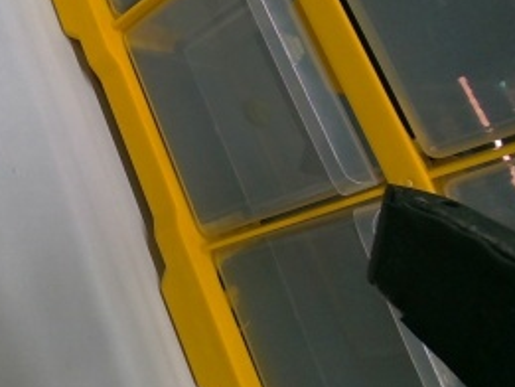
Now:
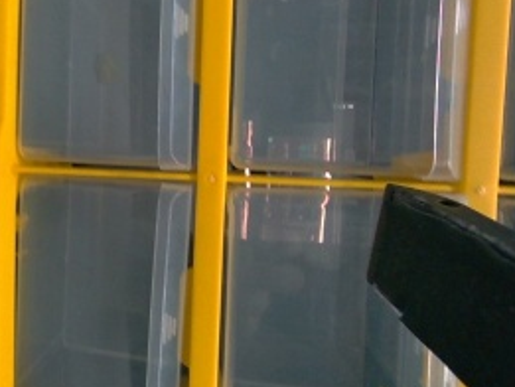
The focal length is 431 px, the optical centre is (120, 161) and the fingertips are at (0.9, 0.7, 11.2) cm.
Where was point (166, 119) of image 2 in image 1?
[324, 144]
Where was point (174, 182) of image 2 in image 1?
[367, 203]
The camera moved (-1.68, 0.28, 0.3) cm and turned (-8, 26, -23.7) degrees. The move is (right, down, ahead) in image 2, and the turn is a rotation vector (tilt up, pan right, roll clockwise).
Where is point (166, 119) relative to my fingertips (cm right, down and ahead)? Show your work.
Same point in image 1: (324, 144)
Lens distortion: small
Without the rotation = (324, 144) rotated by (8, -26, 23.7) degrees = (123, 126)
Parallax in x = 123 - 166 = -43 px
Pixels from centre = 123 - 120 = 3 px
Depth = (focal length · move right - pixels from centre · move ahead) / parallax = (431 · (-1.68) - 3 · 0.3) / (-43) = (-724.08 - 0.9) / (-43) = -724.98 / (-43) = 16.9 cm
Right of the camera = (x - centre x) · depth / focal length = (166 - 120) · 16.9 / 431 = 1.8 cm
Down from the camera = (y - centre y) · depth / focal length = (119 - 161) · 16.9 / 431 = -1.6 cm
Offset = (right, down, depth) - fingertips = (1.8, -1.6, 16.9) - (0.9, 0.7, 11.2) = (0.9, -2.3, 5.7) cm
Between the fingers? no
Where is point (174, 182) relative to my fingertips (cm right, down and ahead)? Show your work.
Same point in image 1: (367, 203)
Lens distortion: small
Without the rotation = (367, 203) rotated by (8, -26, 23.7) degrees = (132, 188)
Parallax in x = 132 - 174 = -42 px
Pixels from centre = 132 - 120 = 12 px
Depth = (focal length · move right - pixels from centre · move ahead) / parallax = (431 · (-1.68) - 12 · 0.3) / (-42) = (-724.08 - 3.6) / (-42) = -727.68 / (-42) = 17.3 cm
Right of the camera = (x - centre x) · depth / focal length = (174 - 120) · 17.3 / 431 = 2.2 cm
Down from the camera = (y - centre y) · depth / focal length = (182 - 161) · 17.3 / 431 = 0.8 cm
Offset = (right, down, depth) - fingertips = (2.2, 0.8, 17.3) - (0.9, 0.7, 11.2) = (1.3, 0.1, 6.1) cm
Between the fingers? no
